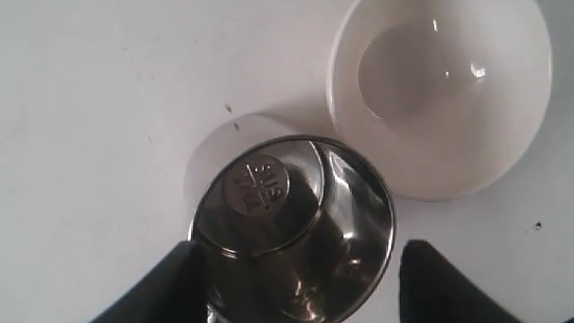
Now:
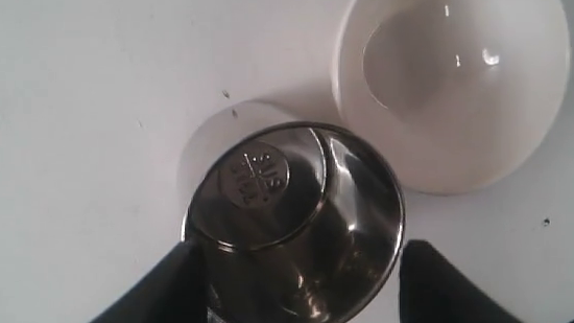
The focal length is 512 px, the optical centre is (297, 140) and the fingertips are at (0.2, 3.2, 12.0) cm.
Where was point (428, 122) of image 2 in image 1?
[419, 132]
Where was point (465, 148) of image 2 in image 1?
[455, 156]
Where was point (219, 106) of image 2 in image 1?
[222, 119]
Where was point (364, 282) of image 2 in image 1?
[358, 286]
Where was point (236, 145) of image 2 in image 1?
[239, 157]
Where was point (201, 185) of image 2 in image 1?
[206, 194]
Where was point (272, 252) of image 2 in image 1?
[273, 258]
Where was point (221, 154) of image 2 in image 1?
[225, 165]
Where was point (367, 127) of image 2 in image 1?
[361, 138]
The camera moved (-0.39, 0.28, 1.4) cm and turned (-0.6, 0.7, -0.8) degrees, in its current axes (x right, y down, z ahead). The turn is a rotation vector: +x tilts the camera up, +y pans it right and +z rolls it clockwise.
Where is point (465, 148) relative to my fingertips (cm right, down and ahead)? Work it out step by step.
In image 1: (455, 156)
Lens distortion: small
With the camera's turn undone = (455, 156) rotated by (0.6, -0.7, 0.8) degrees = (448, 153)
Shift in x = 448 - 465 = -17 px
Pixels from centre = 448 - 297 = 151 px
Depth = (focal length * move right - pixels from centre * move ahead) / shift = (512 * (-0.39) - 151 * 1.4) / (-17) = (-199.68 - 211.4) / (-17) = -411.08 / (-17) = 24.2 cm
Right of the camera = (x - centre x) * depth / focal length = (465 - 297) * 24.2 / 512 = 7.9 cm
Down from the camera = (y - centre y) * depth / focal length = (148 - 140) * 24.2 / 512 = 0.4 cm
From the fingertips = (right, down, depth) - fingertips = (7.9, 0.4, 24.2) - (0.2, 3.2, 12.0) = (7.7, -2.8, 12.2) cm
Between the fingers? no
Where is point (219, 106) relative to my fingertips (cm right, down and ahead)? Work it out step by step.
In image 1: (222, 119)
Lens distortion: small
With the camera's turn undone = (222, 119) rotated by (0.6, -0.7, 0.8) degrees = (216, 112)
Shift in y = 112 - 106 = 6 px, too small to triangulate
Depth: about 24.4 cm
Right of the camera = (x - centre x) * depth / focal length = (219 - 297) * 24.4 / 512 = -3.7 cm
Down from the camera = (y - centre y) * depth / focal length = (106 - 140) * 24.4 / 512 = -1.6 cm
From the fingertips = (right, down, depth) - fingertips = (-3.7, -1.6, 24.4) - (0.2, 3.2, 12.0) = (-3.9, -4.8, 12.4) cm
Between the fingers? no
